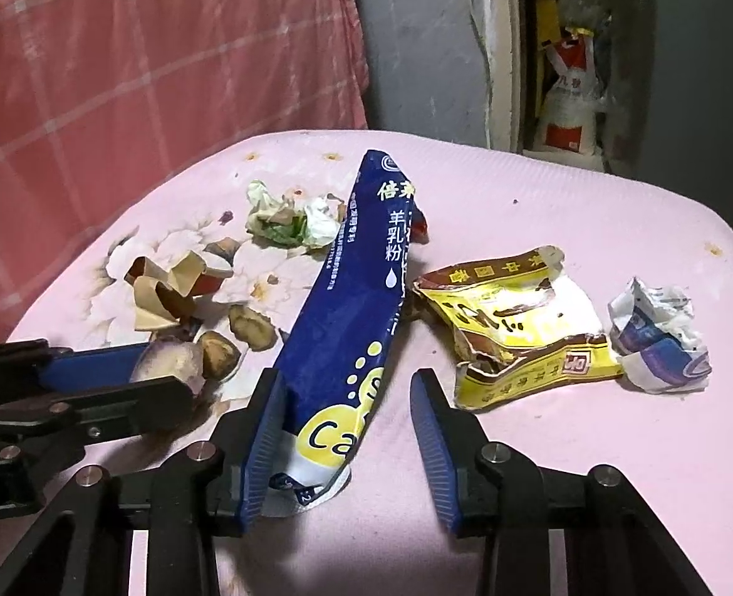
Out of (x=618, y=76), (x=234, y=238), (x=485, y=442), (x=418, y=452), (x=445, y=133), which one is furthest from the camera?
(x=618, y=76)

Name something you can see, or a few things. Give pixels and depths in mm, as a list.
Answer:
- blue pouch (347,326): 128 mm
- yellow wrapper (522,326): 132 mm

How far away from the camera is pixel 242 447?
3.14 inches

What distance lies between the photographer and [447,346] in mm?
145

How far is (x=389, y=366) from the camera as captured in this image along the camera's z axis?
0.456ft

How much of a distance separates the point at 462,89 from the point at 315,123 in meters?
0.284

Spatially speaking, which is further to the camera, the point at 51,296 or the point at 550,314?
the point at 51,296

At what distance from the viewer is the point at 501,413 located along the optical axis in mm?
120

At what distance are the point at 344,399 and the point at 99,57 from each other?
1.051ft

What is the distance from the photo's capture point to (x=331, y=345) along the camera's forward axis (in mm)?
126

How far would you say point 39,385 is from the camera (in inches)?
4.55

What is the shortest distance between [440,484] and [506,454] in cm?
1.7

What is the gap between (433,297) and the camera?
13.5cm

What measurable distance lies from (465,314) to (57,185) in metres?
0.310

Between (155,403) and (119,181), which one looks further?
(119,181)

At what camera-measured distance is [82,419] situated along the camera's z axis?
9.0cm

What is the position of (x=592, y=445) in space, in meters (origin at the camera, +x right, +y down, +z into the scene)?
(0.075, 0.049, 0.105)

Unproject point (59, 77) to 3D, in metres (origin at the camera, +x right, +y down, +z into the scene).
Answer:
(-0.232, -0.166, 0.185)
